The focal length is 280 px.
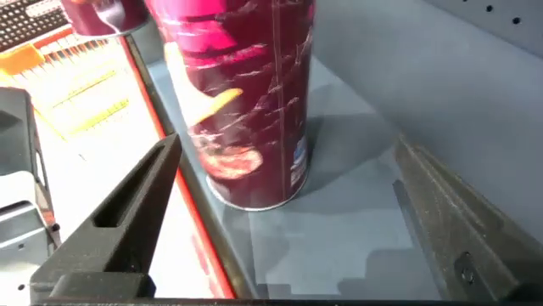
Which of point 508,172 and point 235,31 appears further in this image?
point 508,172

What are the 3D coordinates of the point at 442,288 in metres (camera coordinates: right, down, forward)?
(0.090, 0.071, 0.144)

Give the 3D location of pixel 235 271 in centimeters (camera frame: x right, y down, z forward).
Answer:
(-2.0, 6.9, 15.9)

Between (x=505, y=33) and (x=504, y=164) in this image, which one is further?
(x=505, y=33)

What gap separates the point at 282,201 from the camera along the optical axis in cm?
17.7

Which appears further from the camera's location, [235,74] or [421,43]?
[421,43]

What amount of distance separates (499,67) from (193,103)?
0.858 feet

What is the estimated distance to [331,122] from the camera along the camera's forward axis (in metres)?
0.217

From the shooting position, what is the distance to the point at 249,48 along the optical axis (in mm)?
103

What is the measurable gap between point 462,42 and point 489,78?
2.01 inches

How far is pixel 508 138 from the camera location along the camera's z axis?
19.5 cm

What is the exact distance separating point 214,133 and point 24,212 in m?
0.329

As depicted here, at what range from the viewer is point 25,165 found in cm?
38.9

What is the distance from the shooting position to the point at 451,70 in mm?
240

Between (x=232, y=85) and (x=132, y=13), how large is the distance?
18.8 cm

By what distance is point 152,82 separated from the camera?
25.8 centimetres

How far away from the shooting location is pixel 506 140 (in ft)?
0.638

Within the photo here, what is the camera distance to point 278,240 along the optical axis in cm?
16.6

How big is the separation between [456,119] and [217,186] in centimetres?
18.3

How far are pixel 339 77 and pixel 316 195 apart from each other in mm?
120

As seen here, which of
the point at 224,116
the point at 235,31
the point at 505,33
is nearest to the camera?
the point at 235,31

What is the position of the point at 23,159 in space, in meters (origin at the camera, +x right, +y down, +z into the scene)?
(-0.355, 0.010, 0.395)

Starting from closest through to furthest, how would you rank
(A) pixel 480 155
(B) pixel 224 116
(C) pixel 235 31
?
1. (C) pixel 235 31
2. (B) pixel 224 116
3. (A) pixel 480 155
